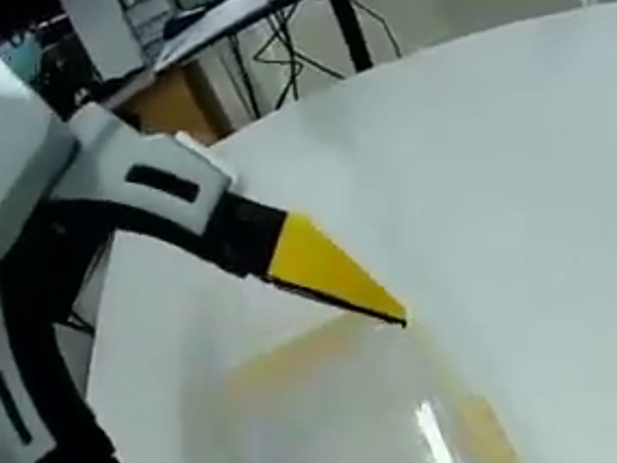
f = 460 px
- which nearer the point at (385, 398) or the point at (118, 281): The point at (385, 398)
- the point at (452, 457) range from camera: 192 millimetres
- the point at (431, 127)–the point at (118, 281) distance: 364 millimetres
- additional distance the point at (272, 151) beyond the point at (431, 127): 104 millimetres
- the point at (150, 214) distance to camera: 144 millimetres
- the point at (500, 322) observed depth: 238 millimetres
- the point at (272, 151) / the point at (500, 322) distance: 366 millimetres
